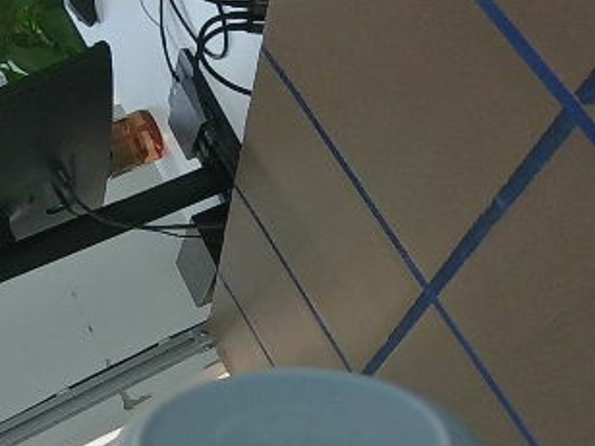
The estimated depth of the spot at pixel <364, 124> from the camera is 62.3 centimeters.
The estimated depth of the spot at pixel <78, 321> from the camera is 245.5 centimeters.
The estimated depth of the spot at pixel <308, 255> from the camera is 83.0 centimeters.
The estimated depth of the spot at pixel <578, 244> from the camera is 47.5 centimeters.
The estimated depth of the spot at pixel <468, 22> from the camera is 47.3 centimeters.
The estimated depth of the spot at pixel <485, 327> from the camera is 59.9 centimeters.
